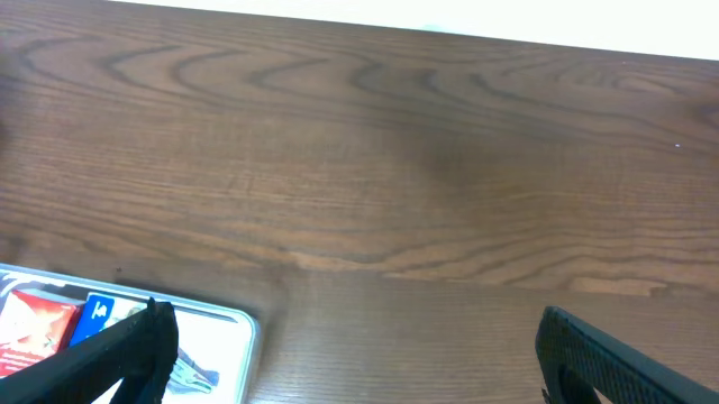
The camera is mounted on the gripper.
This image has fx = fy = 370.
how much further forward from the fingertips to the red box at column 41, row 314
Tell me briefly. 198 mm more.
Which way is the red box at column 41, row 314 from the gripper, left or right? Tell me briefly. Left for the red box at column 41, row 314.
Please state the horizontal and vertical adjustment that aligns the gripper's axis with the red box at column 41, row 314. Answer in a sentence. Move the gripper 307 mm to the left and 175 mm down.
